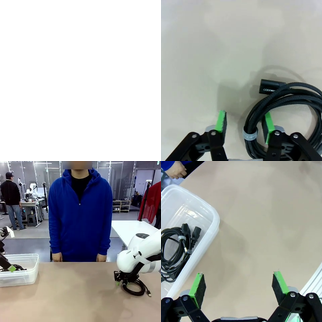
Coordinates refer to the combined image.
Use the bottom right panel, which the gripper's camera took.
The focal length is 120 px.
What's the range from the camera to the spot at (x=287, y=207)?
Answer: 0.383 m
How far is the spot at (x=283, y=172) located from the spot at (x=298, y=260)?
Answer: 0.330 m
What distance is the spot at (x=264, y=258) from the camera at?
Answer: 0.366 m
Depth of the spot at (x=244, y=286) from the viewer?
Answer: 0.357 m
How far is it from the spot at (x=305, y=269) over to the spot at (x=287, y=207)?
Answer: 0.216 m
I'd like the distance from the camera to the spot at (x=289, y=213).
Answer: 0.380 m
How far away does the spot at (x=305, y=269) sit from the point where this was shot?
Answer: 0.355 m
